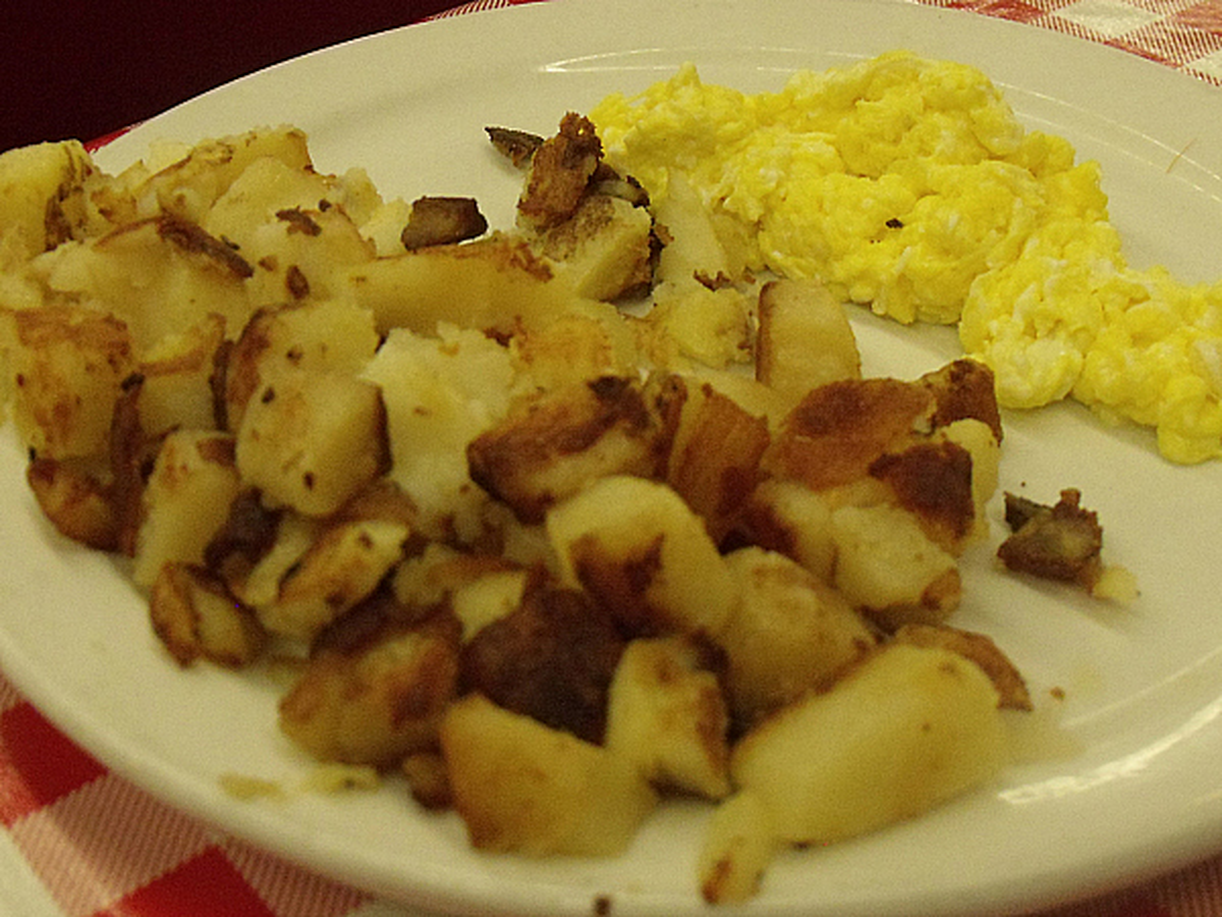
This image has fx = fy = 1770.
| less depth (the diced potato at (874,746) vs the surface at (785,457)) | the diced potato at (874,746) |
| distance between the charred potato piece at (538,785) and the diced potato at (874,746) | 47 mm |
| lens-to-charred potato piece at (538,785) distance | 240 mm |
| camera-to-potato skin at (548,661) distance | 253 mm |
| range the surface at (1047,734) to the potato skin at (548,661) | 81 mm |
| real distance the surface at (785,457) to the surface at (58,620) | 120 mm |
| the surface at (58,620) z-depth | 278 mm |
